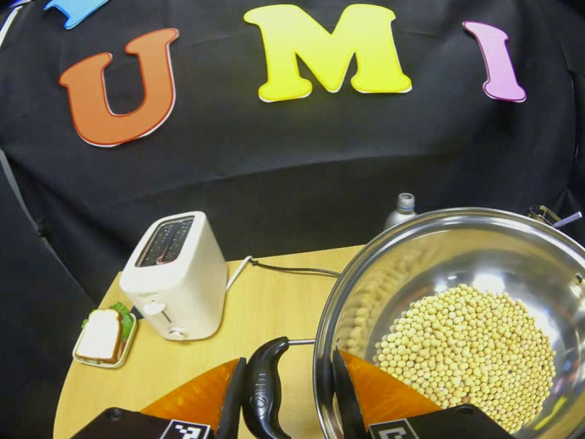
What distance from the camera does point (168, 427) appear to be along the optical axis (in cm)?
5.7

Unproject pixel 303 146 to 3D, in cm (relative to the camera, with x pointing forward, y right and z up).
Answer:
(59.0, 2.3, 18.7)

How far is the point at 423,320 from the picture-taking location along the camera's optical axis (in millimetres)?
196

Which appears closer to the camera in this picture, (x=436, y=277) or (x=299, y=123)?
(x=436, y=277)

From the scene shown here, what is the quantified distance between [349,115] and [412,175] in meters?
0.24

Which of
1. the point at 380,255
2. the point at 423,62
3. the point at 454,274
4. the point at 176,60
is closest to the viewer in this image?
the point at 380,255

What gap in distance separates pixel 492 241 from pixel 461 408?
192 mm

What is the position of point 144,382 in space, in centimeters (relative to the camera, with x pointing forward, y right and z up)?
(31.6, -24.7, -29.5)

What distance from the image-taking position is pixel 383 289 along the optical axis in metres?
0.20

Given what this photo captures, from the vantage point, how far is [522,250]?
18.2cm

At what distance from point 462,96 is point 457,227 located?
1.863ft

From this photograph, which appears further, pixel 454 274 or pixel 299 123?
pixel 299 123

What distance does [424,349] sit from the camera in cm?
17.3

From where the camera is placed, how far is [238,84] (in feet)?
1.65

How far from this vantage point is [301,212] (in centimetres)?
66.3

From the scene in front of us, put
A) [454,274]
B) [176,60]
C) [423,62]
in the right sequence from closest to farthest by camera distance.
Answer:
[454,274] → [176,60] → [423,62]

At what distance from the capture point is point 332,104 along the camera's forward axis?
55.2cm

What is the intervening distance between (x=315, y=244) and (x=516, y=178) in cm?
63.6

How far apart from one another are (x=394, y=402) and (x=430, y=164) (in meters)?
0.67

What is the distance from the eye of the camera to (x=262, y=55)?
478mm

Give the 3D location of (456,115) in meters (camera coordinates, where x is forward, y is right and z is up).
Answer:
(0.549, 0.409, 0.312)

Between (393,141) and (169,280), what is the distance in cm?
58.2

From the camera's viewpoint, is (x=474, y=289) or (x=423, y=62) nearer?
(x=474, y=289)
